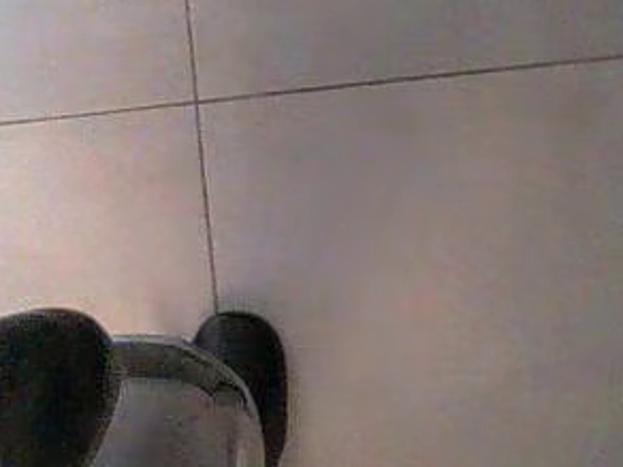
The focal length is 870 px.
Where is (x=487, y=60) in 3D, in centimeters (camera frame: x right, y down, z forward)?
(12.6, -12.3, 61.7)

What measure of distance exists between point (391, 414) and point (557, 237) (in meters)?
0.173

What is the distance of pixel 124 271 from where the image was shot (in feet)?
2.028

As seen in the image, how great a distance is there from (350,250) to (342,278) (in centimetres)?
2.1

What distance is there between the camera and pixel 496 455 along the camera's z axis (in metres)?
0.604

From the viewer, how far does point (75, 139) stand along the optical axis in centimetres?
62.4

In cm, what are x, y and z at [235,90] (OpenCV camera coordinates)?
(-5.5, -10.3, 62.0)

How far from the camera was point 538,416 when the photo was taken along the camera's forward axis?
0.606 meters

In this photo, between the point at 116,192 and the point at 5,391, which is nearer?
the point at 5,391

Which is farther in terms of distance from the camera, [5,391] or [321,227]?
[321,227]

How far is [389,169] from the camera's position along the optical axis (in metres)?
0.614

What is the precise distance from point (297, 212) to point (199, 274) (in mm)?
83

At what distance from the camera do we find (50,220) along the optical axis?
24.48 inches

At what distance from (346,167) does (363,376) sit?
15.0cm

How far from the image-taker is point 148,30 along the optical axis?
624 millimetres

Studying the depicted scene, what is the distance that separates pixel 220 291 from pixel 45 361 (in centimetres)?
53.3

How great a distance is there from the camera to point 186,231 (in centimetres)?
61.7

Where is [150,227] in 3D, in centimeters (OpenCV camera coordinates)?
(-11.7, -0.4, 61.9)

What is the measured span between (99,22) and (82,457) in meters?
0.572

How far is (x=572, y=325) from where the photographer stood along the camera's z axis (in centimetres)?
61.1
